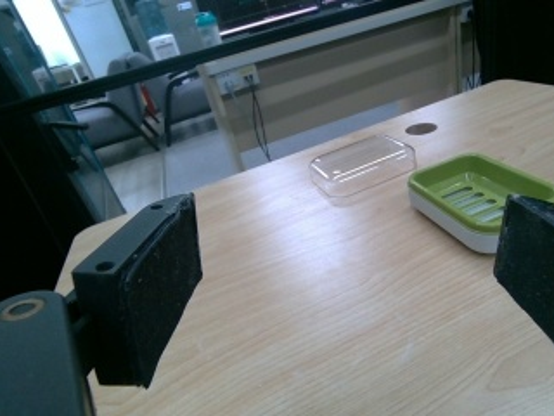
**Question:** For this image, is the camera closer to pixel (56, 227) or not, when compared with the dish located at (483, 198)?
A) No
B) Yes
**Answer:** A)

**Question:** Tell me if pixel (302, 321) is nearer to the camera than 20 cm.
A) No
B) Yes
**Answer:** A)

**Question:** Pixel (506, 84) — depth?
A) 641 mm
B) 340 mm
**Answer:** A)

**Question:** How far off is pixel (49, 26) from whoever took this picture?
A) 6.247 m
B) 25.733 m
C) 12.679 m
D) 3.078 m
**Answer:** D)

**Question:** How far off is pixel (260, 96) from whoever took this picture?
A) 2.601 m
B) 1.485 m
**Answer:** B)

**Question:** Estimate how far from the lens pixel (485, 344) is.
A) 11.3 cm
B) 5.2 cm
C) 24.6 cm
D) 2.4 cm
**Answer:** C)

